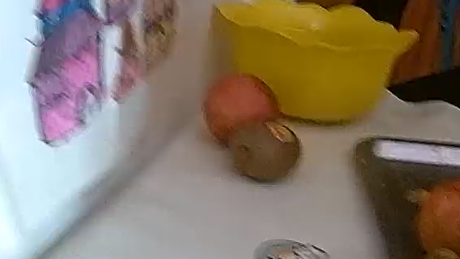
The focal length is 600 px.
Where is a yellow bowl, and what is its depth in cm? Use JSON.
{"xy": [311, 56], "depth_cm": 56.3}
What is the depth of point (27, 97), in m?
0.328
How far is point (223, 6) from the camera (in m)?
0.657
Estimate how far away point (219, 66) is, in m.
0.703
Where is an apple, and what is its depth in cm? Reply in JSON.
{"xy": [242, 105], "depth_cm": 52.9}
